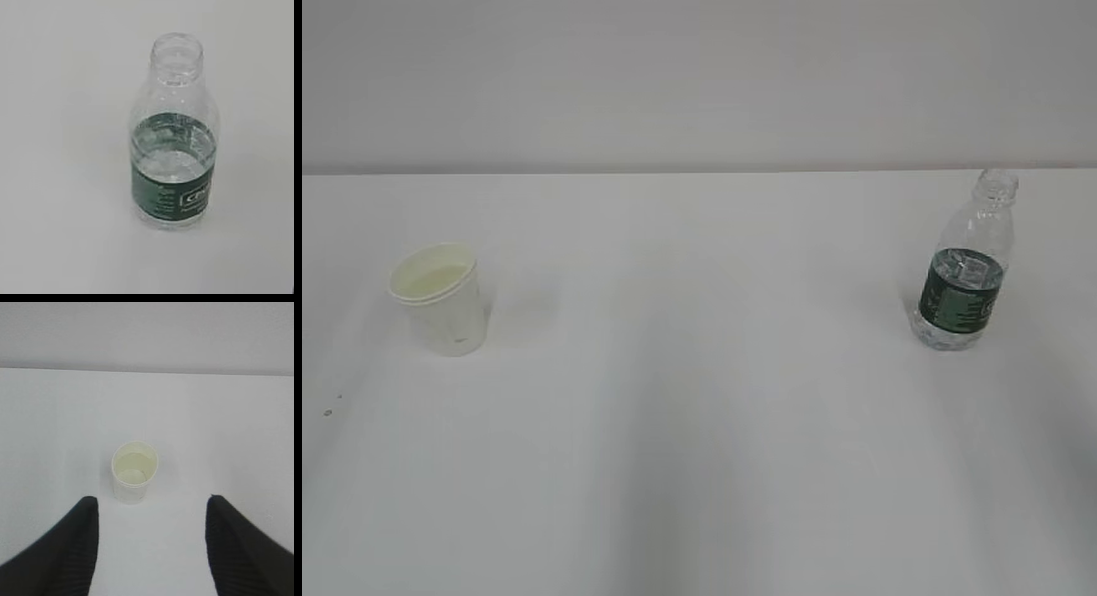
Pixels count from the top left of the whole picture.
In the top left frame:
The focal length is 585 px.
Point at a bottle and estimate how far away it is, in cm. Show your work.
Location: (173, 138)
Opposite edges: (130, 129), (218, 129)
Size in the image = 218 - 130 = 88 px
Real size ≈ 5.6 cm
Depth = focal length * real size / size in the image = 585 * 5.6 / 88 = 37.2 cm
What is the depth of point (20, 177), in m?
0.486
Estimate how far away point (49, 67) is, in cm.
55.1
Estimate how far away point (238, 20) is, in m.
0.581
